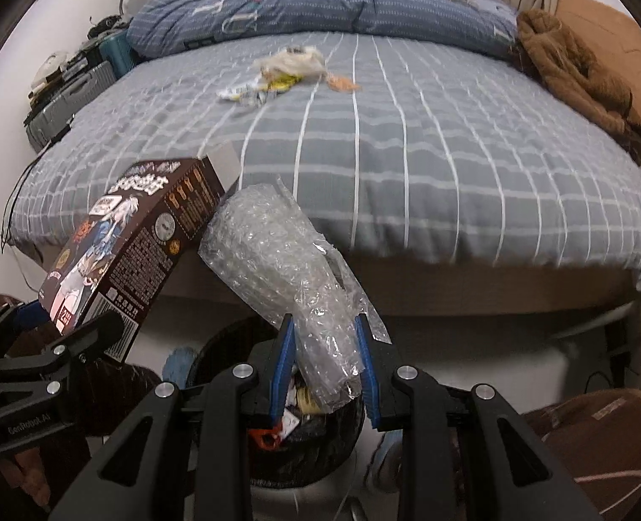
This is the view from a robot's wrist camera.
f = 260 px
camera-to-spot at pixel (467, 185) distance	20 centimeters
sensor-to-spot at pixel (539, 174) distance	20 centimeters
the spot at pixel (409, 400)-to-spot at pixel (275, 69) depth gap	23 centimeters
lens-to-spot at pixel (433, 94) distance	29 centimeters
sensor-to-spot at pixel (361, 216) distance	21 centimeters
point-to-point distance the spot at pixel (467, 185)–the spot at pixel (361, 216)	10 centimeters
